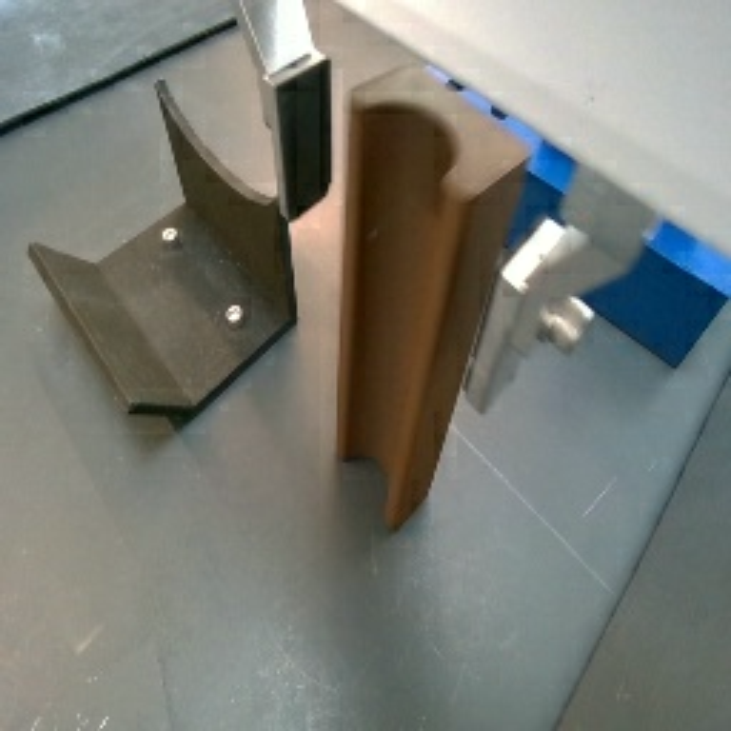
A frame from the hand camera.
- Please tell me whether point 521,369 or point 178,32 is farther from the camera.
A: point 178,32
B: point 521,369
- A
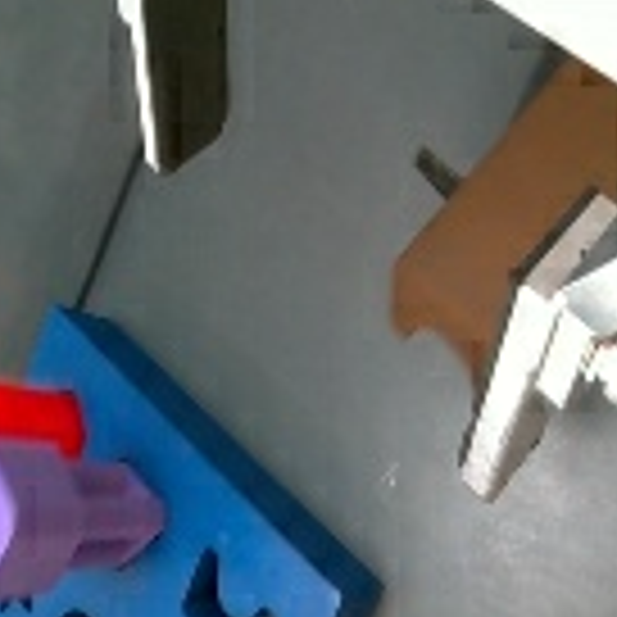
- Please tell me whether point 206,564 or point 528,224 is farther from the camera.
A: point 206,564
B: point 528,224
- A
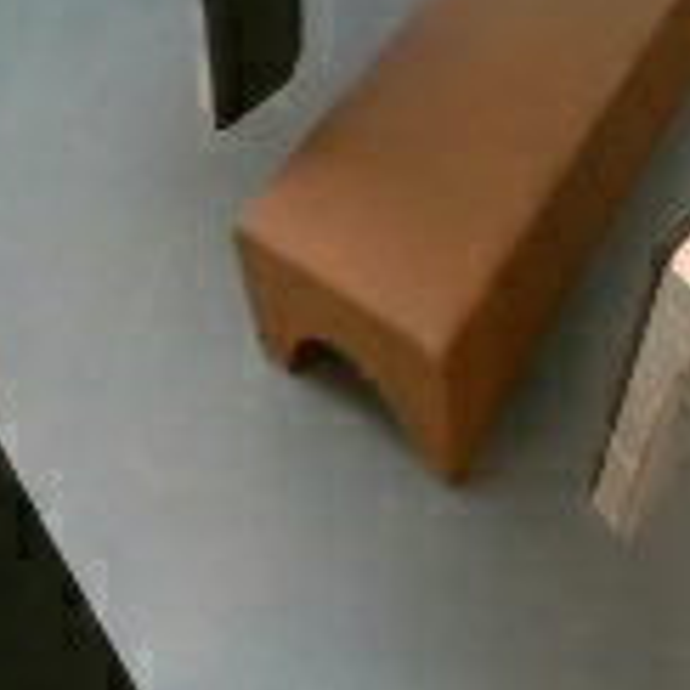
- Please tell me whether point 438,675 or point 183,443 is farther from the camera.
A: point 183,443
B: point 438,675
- A
